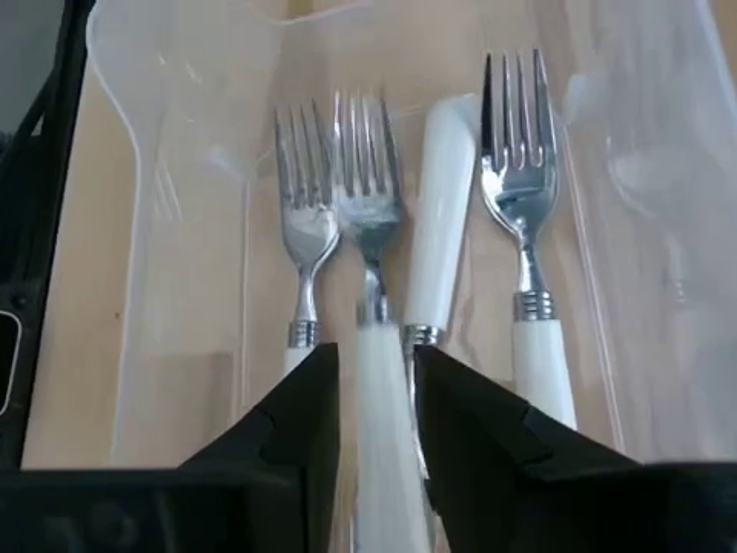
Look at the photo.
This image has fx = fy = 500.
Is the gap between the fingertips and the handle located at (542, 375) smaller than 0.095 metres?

Yes.

